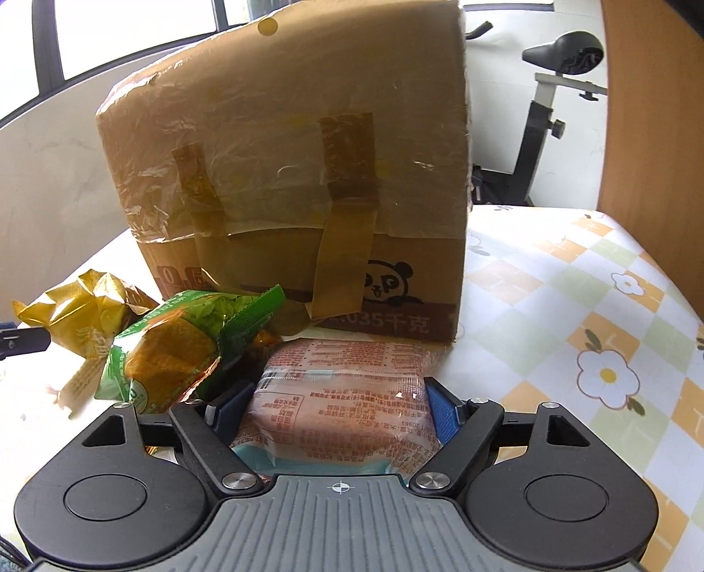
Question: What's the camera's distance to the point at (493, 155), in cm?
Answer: Depth: 107.7 cm.

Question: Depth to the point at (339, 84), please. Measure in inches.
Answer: 5.4 in.

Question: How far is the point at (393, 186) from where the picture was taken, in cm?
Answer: About 16.8 cm from the camera.

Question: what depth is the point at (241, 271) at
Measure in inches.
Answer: Close to 9.3 in.

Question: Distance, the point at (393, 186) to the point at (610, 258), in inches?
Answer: Roughly 12.0 in in a straight line.

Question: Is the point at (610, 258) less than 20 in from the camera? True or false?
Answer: True.

